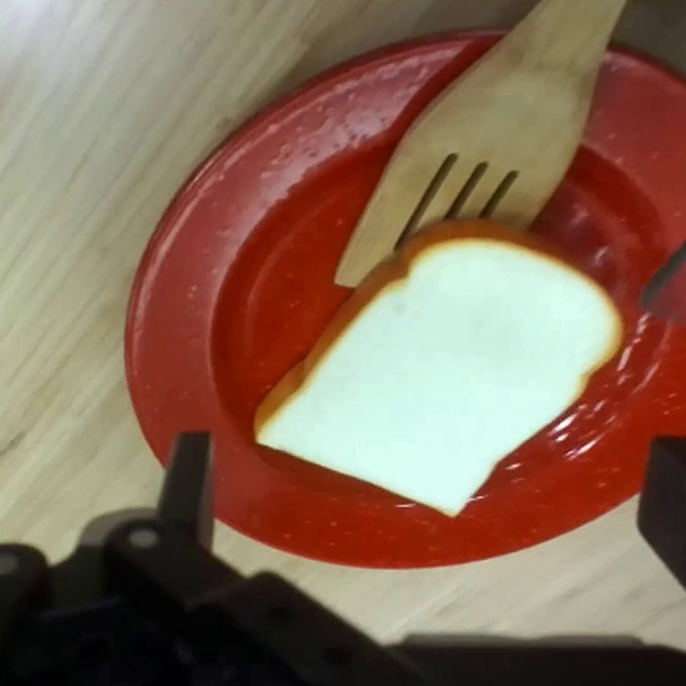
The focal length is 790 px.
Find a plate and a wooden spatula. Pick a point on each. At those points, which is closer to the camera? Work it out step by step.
Plate: at (236, 299), depth ≈ 31.1 cm
Wooden spatula: at (490, 142), depth ≈ 25.4 cm
Compare the depths: 25.4 < 31.1
Answer: wooden spatula
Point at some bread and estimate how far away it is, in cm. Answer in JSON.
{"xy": [471, 337], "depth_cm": 29.3}
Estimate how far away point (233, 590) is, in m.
0.097
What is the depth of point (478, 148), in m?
0.256
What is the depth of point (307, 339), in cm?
33.2
